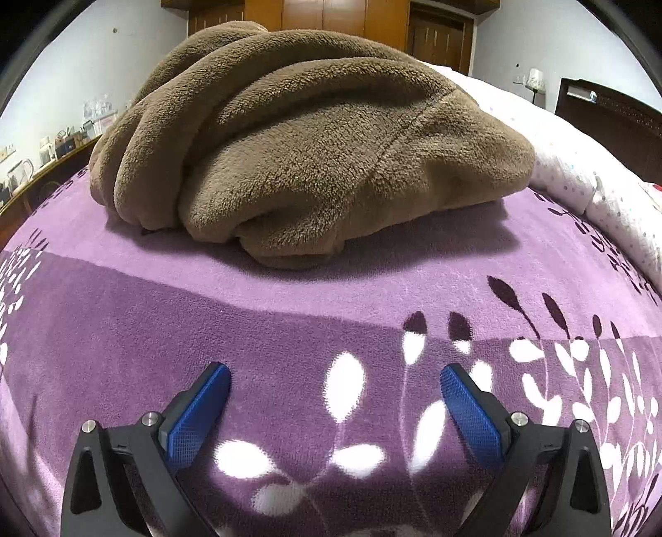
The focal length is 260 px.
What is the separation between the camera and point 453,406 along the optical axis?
0.282 feet

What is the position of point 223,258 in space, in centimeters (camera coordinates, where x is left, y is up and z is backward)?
(6.3, 1.9, -13.4)

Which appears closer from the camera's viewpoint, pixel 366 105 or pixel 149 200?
pixel 366 105

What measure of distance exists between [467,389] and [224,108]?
0.148 metres

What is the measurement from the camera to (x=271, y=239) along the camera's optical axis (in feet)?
0.366

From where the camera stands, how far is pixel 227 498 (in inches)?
2.37

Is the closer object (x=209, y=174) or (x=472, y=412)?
(x=472, y=412)

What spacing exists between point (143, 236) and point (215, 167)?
0.307 ft

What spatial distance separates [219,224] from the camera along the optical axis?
0.108m

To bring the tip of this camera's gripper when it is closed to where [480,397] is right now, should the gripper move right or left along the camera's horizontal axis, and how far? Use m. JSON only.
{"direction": "right", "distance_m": 0.050}

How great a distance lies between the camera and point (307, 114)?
86 mm

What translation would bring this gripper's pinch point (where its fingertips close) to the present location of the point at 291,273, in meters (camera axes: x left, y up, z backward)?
(0.024, 0.046, -0.002)

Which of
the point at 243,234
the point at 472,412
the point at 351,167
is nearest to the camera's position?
the point at 472,412

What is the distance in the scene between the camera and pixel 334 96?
0.267 feet

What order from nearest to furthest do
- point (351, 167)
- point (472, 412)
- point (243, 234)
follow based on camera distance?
1. point (472, 412)
2. point (351, 167)
3. point (243, 234)

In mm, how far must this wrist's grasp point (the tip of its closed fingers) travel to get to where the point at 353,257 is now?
57

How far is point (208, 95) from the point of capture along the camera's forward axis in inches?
2.76

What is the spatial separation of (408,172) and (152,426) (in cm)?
13.3

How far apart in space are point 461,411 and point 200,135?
0.160 meters

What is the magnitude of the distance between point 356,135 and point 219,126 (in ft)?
0.196

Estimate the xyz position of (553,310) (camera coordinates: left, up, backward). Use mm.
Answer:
(-155, -14, -131)

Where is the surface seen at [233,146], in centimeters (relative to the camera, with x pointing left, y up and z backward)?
(4.5, 6.5, -9.3)

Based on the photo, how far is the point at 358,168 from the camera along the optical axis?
0.092 m

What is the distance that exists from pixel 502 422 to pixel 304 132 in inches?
4.98

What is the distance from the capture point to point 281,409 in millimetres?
88
